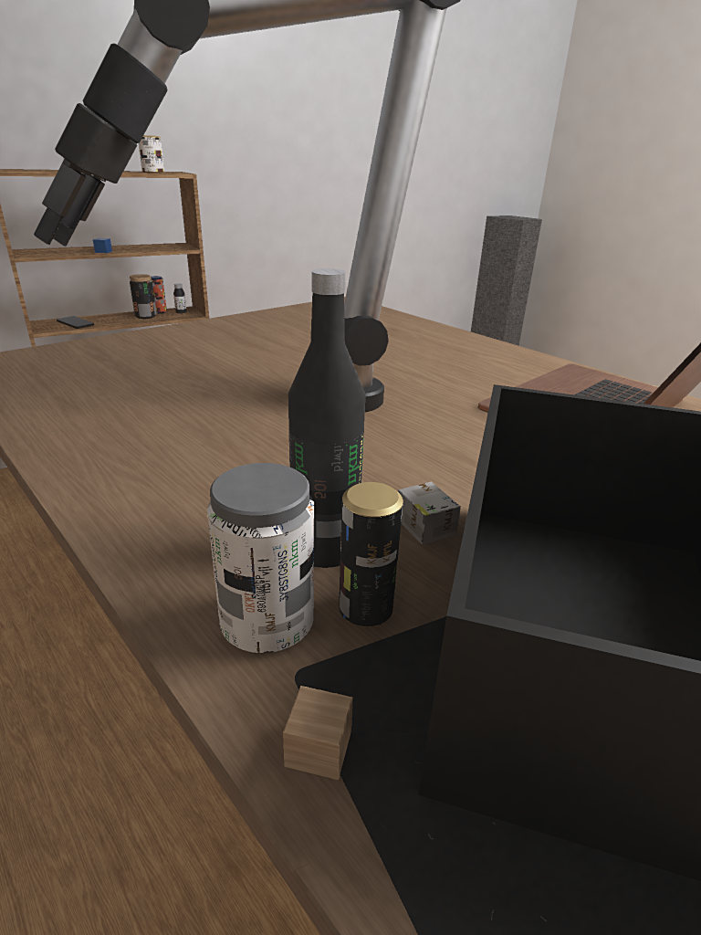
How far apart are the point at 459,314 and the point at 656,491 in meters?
3.086

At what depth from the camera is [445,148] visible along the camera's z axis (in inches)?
117.29

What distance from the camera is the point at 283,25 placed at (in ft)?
2.318

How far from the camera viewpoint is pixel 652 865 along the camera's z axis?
0.358 meters

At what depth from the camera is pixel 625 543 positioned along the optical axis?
0.657 metres

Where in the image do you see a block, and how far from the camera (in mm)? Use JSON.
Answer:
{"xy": [318, 732], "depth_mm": 389}

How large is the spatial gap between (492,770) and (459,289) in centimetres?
338.9

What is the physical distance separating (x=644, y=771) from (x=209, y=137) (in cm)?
273.7

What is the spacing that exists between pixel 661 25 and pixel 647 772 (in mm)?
3500

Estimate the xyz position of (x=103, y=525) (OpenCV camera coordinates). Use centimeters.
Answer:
(-29.1, 6.8, 66.1)

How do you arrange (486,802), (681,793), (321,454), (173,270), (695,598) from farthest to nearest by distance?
1. (173,270)
2. (695,598)
3. (321,454)
4. (486,802)
5. (681,793)

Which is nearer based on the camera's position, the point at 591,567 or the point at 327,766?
the point at 327,766

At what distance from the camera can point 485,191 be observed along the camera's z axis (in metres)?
3.219

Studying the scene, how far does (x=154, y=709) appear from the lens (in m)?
1.506

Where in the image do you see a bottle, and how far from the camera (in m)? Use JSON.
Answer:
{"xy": [327, 415], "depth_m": 0.519}

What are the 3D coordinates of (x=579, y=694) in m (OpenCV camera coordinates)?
(0.126, 0.125, 0.310)

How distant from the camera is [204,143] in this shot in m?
2.409

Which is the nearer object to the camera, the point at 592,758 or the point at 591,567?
the point at 592,758

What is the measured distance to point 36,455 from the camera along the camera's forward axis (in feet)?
2.637
